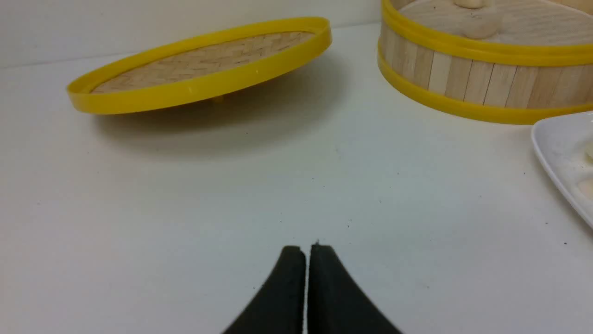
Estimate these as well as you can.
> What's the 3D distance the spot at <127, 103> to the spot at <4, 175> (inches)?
5.0 in
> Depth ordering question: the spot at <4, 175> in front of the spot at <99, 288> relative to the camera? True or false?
false
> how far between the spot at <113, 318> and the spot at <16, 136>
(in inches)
9.0 in
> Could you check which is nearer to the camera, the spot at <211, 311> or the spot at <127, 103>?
the spot at <211, 311>
